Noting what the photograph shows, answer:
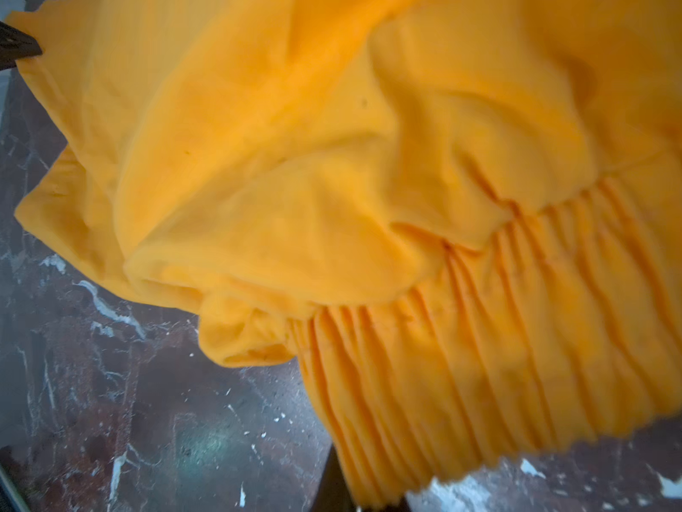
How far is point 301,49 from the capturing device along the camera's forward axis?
146 millimetres

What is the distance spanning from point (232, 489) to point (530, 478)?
18.3 cm

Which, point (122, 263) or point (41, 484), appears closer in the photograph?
point (122, 263)

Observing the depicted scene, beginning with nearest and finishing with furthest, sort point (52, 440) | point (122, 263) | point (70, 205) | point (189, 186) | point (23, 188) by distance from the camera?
point (189, 186)
point (122, 263)
point (70, 205)
point (52, 440)
point (23, 188)

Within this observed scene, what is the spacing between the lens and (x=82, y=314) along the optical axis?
0.293m

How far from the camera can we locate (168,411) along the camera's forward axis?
0.232m

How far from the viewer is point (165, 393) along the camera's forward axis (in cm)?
23.4

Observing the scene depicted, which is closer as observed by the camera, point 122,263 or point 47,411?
point 122,263

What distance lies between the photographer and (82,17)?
0.273 metres

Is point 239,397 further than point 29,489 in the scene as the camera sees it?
No

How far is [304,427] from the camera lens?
0.176m

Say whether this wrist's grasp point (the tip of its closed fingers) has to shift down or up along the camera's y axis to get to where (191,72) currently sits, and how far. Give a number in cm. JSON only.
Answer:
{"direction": "up", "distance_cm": 14.7}

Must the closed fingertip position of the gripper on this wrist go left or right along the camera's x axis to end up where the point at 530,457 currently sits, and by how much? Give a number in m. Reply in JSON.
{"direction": "right", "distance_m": 0.081}

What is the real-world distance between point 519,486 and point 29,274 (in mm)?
495

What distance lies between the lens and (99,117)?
25.7 centimetres

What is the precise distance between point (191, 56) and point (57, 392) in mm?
339

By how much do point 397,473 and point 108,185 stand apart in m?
0.294

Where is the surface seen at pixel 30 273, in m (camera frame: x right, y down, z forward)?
(-0.351, 0.019, 0.345)

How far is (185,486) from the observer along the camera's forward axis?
8.61 inches

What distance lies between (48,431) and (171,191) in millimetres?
306

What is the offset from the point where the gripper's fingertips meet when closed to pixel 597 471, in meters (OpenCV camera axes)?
(0.103, 0.033, 0.020)

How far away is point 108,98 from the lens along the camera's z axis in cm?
25.3

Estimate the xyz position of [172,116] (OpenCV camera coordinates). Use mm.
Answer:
(-99, -77, 176)

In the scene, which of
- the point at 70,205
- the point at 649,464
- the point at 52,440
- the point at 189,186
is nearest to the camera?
the point at 649,464

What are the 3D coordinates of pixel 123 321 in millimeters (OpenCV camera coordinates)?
(-190, 54, 263)

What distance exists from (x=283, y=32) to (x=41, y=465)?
0.446 meters

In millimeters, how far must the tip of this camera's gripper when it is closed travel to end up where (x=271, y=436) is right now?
119
